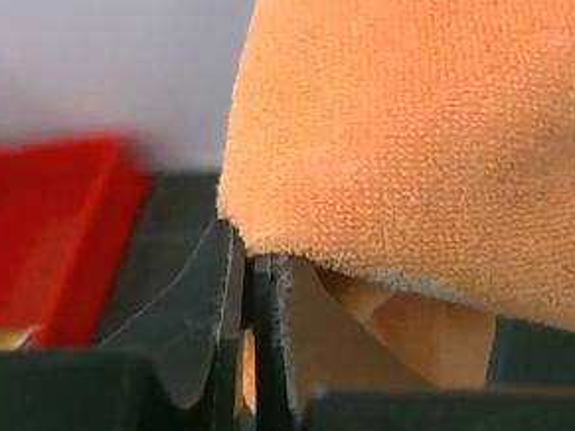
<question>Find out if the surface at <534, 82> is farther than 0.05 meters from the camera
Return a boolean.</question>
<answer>true</answer>
